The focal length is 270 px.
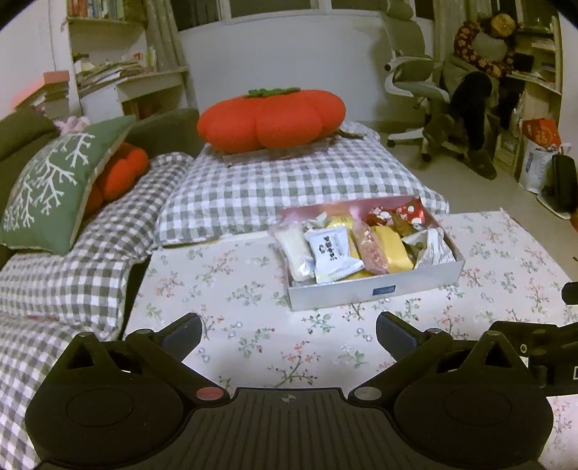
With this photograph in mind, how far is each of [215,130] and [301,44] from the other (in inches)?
68.68

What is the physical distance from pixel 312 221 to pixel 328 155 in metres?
0.236

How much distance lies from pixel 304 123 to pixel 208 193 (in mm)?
234

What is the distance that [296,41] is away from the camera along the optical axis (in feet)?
5.307

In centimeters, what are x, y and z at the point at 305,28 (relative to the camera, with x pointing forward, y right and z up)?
(154.5, 11.9, 169.1)

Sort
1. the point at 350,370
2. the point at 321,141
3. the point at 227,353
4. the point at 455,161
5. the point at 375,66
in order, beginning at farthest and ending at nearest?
1. the point at 375,66
2. the point at 455,161
3. the point at 321,141
4. the point at 227,353
5. the point at 350,370

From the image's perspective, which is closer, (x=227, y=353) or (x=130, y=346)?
(x=130, y=346)

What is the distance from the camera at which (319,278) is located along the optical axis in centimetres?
32.6

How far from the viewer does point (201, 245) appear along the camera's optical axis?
0.468m

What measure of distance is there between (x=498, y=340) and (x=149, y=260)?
0.508 meters

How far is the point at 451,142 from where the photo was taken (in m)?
1.549

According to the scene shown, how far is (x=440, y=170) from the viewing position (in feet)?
4.614

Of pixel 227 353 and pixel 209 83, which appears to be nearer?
pixel 227 353

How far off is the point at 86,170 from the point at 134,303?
0.308 m

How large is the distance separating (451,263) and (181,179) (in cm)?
60.1

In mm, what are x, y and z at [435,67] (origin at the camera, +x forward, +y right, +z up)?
(1381, 1028, 1286)

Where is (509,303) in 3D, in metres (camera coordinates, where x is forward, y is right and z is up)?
(0.293, 0.322, -0.079)

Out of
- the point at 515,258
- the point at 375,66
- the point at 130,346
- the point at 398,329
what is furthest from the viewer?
the point at 375,66

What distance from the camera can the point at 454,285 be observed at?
0.340 meters

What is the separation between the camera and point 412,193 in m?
0.479

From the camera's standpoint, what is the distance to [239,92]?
6.186 feet

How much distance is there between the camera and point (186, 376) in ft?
0.216

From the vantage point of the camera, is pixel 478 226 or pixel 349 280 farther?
pixel 478 226
